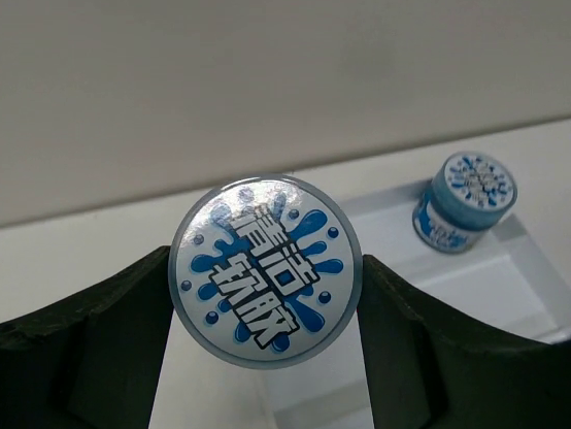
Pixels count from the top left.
(1) depth of pixel <260, 418>
Measure in millimeters.
Solution: About 280 millimeters from the camera.
(2) depth of pixel <146, 144>
Measure in millimeters.
Solution: About 324 millimeters from the camera.
(3) depth of pixel <560, 103>
Measure in millimeters.
Solution: About 478 millimeters from the camera.
(4) depth of pixel <196, 165>
Measure in millimeters.
Solution: About 363 millimeters from the camera.
(5) depth of pixel <205, 96>
Measure in millimeters.
Solution: About 303 millimeters from the camera.
(6) depth of pixel <345, 274>
Measure in millimeters.
Solution: About 128 millimeters from the camera.
(7) Estimate the camera's range to pixel <350, 303>. Measure in millimeters.
Solution: Pixel <350, 303> sits about 127 millimeters away.
